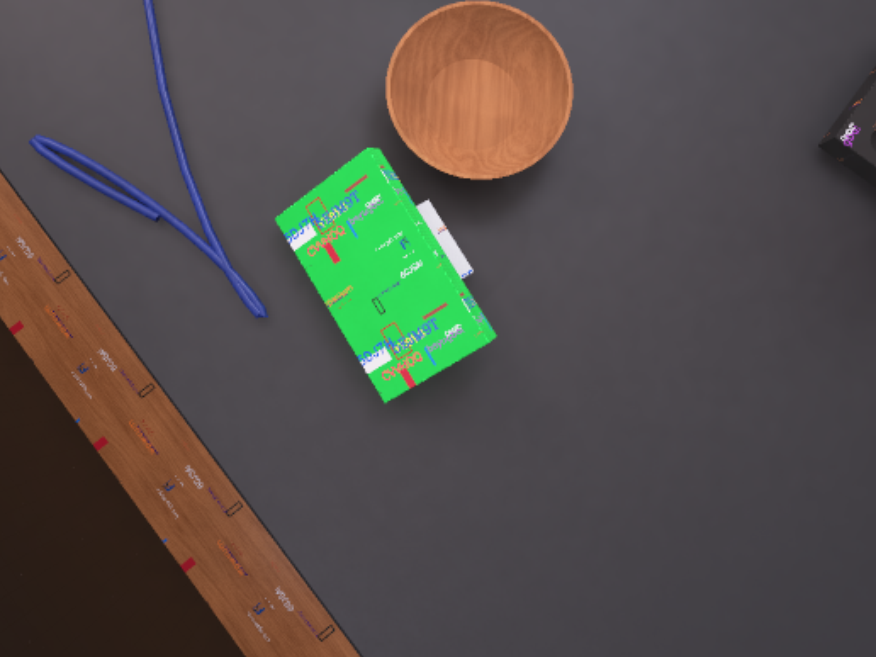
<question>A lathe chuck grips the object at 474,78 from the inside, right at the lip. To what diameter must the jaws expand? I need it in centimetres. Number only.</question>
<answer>11</answer>
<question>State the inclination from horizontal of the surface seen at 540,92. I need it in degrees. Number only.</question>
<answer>43</answer>
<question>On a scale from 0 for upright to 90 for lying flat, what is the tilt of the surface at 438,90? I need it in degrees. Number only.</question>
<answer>89</answer>
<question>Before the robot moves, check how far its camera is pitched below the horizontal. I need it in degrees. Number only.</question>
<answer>84</answer>
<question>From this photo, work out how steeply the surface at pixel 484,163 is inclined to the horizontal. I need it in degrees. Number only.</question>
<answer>46</answer>
